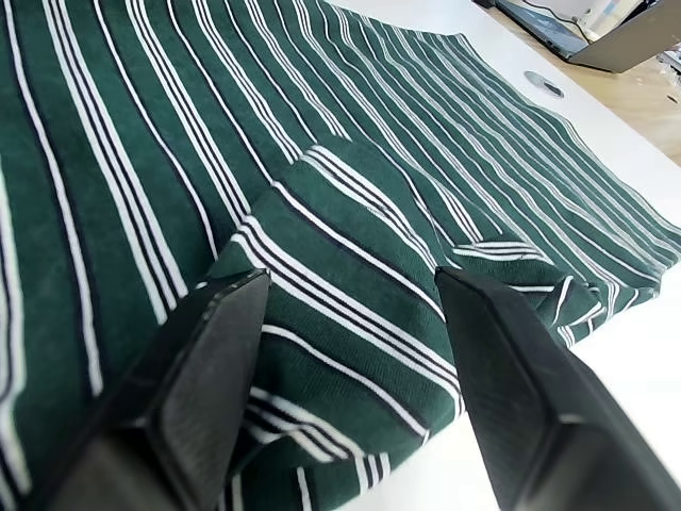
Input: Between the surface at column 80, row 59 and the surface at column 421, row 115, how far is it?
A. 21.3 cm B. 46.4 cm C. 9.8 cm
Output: A
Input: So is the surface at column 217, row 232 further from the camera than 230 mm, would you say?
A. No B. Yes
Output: A
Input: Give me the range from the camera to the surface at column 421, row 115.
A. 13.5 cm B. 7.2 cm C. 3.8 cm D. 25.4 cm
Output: D
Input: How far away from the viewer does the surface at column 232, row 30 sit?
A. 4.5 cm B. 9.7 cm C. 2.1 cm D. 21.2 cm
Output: D
